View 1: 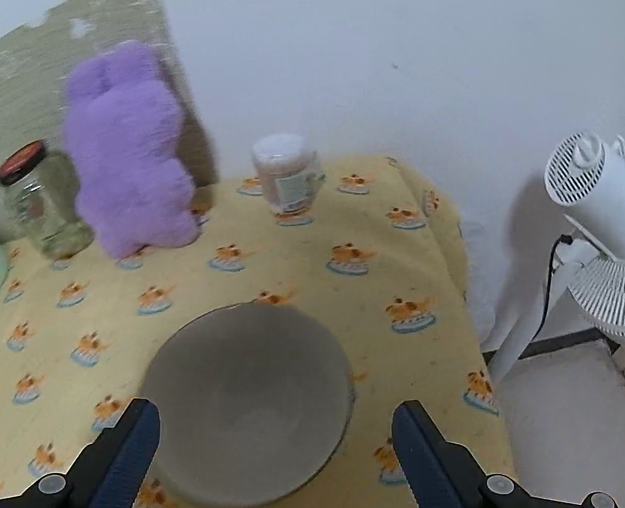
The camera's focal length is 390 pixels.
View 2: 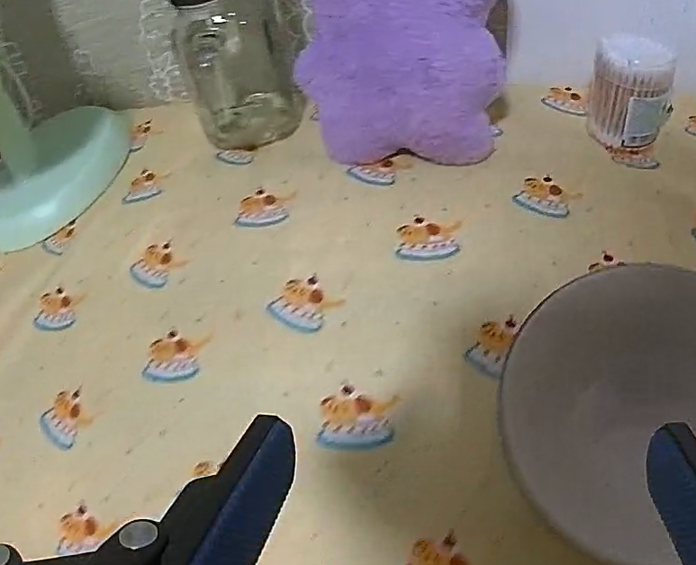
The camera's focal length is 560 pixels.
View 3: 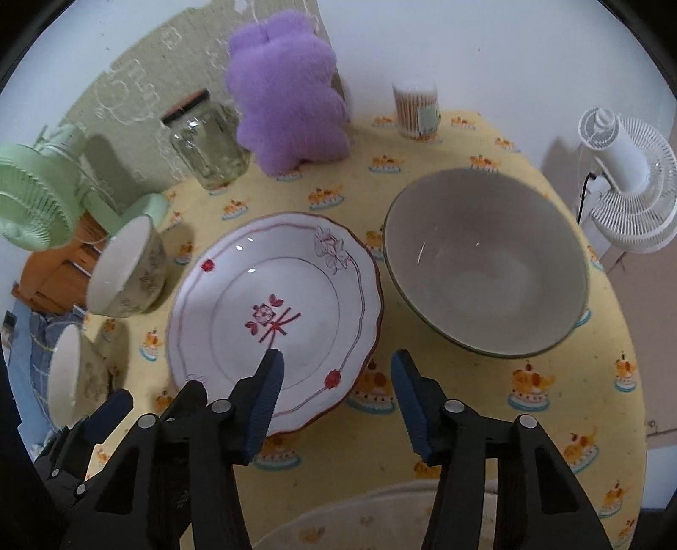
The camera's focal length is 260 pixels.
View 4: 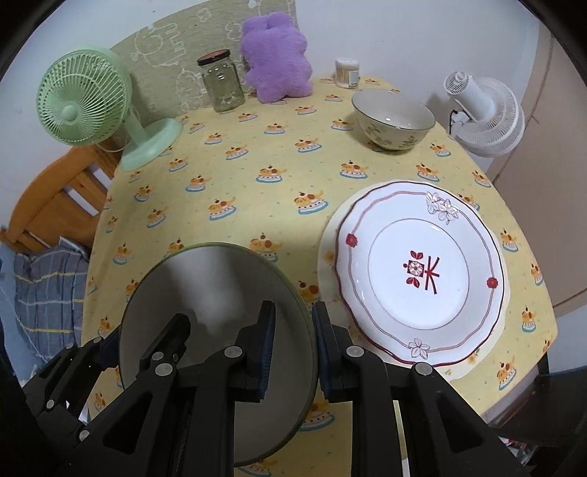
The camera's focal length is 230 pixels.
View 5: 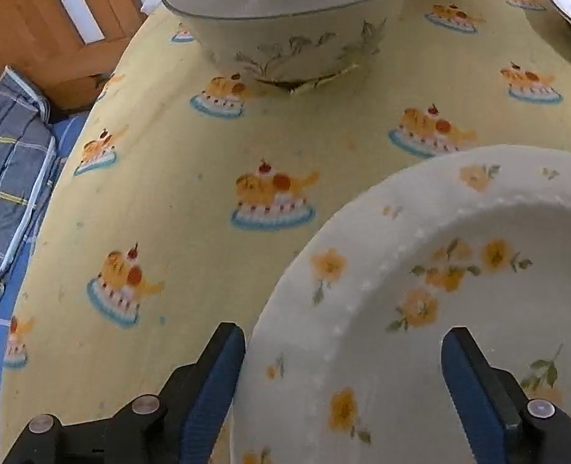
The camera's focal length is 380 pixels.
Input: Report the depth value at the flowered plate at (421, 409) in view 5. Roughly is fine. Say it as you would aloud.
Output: Eleven centimetres.
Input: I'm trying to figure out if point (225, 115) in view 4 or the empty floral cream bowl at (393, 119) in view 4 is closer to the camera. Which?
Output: The empty floral cream bowl at (393, 119) in view 4.
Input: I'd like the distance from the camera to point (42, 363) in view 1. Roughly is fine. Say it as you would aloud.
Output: Thirty-one centimetres.
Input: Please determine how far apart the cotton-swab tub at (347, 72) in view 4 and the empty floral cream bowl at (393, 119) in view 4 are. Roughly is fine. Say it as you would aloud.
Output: Twenty-one centimetres.
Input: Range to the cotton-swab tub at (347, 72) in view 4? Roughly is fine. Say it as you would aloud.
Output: Thirty-eight centimetres.
